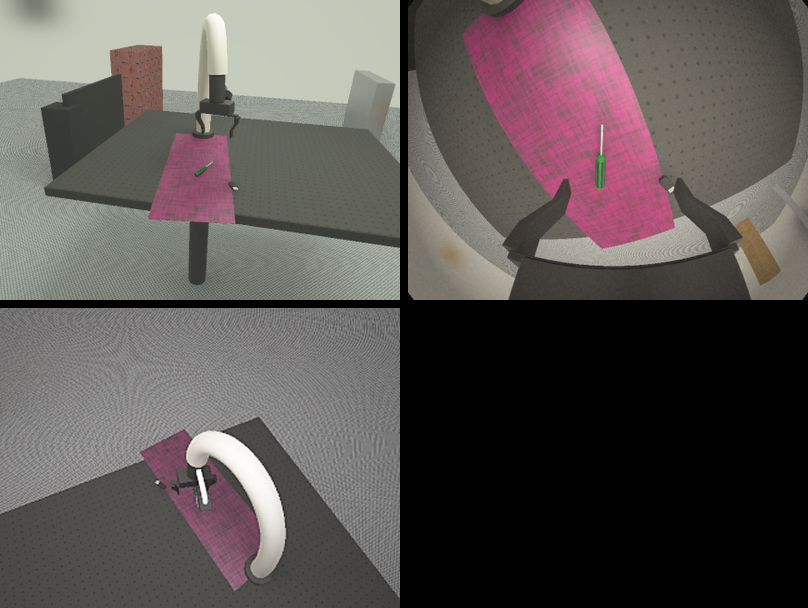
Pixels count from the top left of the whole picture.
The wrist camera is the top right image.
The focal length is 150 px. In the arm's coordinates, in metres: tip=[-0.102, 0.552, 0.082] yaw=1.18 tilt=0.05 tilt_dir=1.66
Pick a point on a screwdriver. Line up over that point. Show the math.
Screwdriver: pixel (600, 165)
Going straight down, the gripper lands at: (615, 136)
Gap right in the image ≈ -0.023 m
Gap up in the image ≈ -0.040 m
Image right, in the arm's axes = (cos(yaw), sin(yaw)) = (cos(1.18), sin(1.18)) = (0.381, 0.925)
Image up, in the arm's axes = (-sin(yaw), cos(yaw)) = (-0.925, 0.381)
Move = gap right × image right + gap up × image up = -0.023 × (0.381, 0.925) + (-0.040) × (-0.925, 0.381) = (0.028, -0.037) m
Goal = tip + move = (-0.102, 0.552) + (0.028, -0.037) = (-0.074, 0.515) m
Distance to move = √(0.028² + (-0.037)²) = 0.046 m
Lined up to begin with (within 0.02 m)? 0.046 ≥ 0.02, so no
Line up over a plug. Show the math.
Plug: pixel (667, 183)
Going straight down, the gripper lands at: (615, 136)
Gap right in the image ≈ 0.091 m
Gap up in the image ≈ -0.087 m
Image right, in the arm's axes = (cos(yaw), sin(yaw)) = (cos(1.18), sin(1.18)) = (0.381, 0.925)
Image up, in the arm's axes = (-sin(yaw), cos(yaw)) = (-0.925, 0.381)
Move = gap right × image right + gap up × image up = 0.091 × (0.381, 0.925) + (-0.087) × (-0.925, 0.381) = (0.115, 0.051) m
Goal = tip + move = (-0.102, 0.552) + (0.115, 0.051) = (0.013, 0.603) m
Distance to move = √(0.115² + 0.051²) = 0.126 m
Lined up to begin with (within 0.02 m)? 0.126 ≥ 0.02, so no
